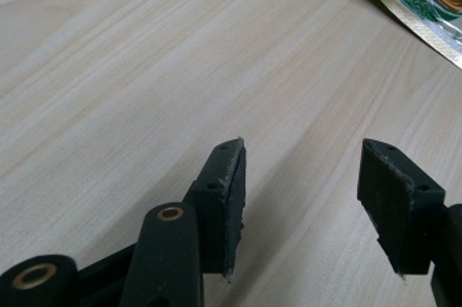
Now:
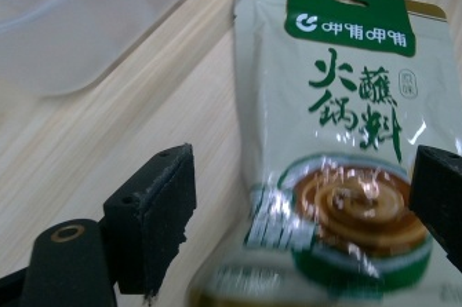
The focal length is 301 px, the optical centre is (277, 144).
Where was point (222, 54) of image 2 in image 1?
out of view
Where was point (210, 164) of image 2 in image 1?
[317, 12]
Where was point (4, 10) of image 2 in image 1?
out of view
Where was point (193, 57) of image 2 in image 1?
out of view
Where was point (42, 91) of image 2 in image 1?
out of view
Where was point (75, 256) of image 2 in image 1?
on the gripper
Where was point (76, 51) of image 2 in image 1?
out of view
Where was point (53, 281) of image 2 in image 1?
on the gripper
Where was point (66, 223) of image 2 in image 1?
on the gripper
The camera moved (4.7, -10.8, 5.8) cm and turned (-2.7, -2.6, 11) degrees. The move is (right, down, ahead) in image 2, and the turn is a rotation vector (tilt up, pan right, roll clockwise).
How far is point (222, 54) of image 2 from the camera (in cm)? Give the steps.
In image 1: out of view, so can't triangulate
Depth ≈ 15.3 cm
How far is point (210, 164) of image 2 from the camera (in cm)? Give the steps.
In image 1: (317, 12)
Lens distortion: small
Without the rotation = (317, 12) rotated by (2.7, 2.6, -11) degrees = (304, -13)
Disparity in y = -13 - 164 = -177 px
Pixels from centre = -13 - 144 = -157 px
Depth = (focal length × move down - pixels from centre × move ahead) / disparity = (301 × (-10.8) - (-157) × 5.8) / (-177) = (-3250.8 - (-910.6)) / (-177) = -2340.2 / (-177) = 13.2 cm
